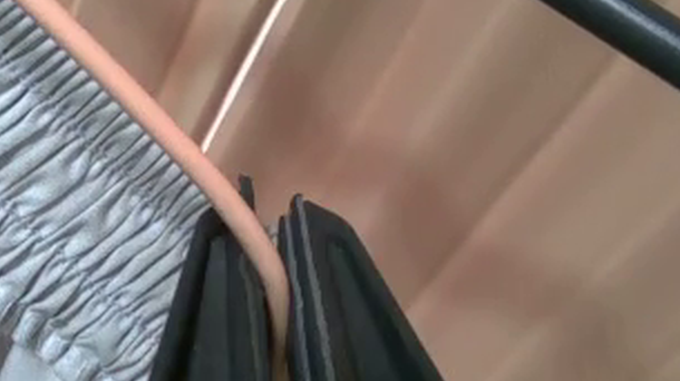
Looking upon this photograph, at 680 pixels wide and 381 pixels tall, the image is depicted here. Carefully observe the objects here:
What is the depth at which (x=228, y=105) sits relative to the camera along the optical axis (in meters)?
0.678

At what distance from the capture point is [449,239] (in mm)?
646

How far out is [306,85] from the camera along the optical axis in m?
0.639

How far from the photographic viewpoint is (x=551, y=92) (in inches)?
22.63

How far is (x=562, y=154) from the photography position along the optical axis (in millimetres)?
596

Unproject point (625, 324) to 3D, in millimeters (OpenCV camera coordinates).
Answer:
(229, 110, 629)

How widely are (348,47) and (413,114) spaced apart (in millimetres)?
77

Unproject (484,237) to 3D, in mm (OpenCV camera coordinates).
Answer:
(119, 41, 641)

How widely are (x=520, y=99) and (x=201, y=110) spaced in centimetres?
29.2

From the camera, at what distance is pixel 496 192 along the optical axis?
618 mm

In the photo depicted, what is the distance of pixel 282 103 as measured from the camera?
0.648 metres

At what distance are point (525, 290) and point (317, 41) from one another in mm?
277

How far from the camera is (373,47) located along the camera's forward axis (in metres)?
0.619

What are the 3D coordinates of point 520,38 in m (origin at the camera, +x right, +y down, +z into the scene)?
(0.129, -0.109, 0.572)

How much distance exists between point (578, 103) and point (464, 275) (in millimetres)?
176

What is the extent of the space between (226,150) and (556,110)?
0.941ft

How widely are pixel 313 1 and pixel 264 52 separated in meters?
0.066

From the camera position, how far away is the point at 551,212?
622 mm
